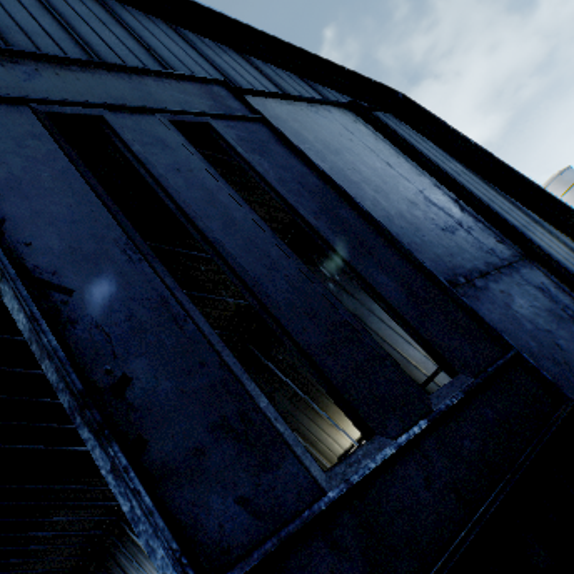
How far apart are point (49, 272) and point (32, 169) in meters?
1.23

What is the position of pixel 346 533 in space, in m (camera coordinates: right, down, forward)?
(0.34, 1.45, 3.25)

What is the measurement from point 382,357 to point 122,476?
2638 millimetres

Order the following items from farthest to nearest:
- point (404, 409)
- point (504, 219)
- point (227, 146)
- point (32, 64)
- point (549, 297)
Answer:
point (504, 219), point (549, 297), point (227, 146), point (32, 64), point (404, 409)

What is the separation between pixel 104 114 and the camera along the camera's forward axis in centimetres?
547

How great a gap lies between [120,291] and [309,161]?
163 inches

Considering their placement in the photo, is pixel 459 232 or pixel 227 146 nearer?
pixel 227 146

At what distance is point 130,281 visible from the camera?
386cm

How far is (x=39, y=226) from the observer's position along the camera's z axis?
3788mm

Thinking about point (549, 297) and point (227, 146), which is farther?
point (549, 297)

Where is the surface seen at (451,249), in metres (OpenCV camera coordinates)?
(2.30, -0.55, 7.84)

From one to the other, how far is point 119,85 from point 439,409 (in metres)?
4.97

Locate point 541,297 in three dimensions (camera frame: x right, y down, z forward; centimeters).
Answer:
(364, 14, 814)

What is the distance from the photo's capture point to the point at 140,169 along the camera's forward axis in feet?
16.9

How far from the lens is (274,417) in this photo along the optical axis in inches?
142

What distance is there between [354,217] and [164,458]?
4.36 metres

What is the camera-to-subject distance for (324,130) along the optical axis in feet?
29.7

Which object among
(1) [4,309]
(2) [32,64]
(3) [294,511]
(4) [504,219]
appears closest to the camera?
(3) [294,511]

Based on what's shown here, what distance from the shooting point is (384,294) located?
559cm

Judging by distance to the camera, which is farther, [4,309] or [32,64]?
[4,309]

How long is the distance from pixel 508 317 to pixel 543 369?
823mm

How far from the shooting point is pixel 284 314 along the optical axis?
4491mm

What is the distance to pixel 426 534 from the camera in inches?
140
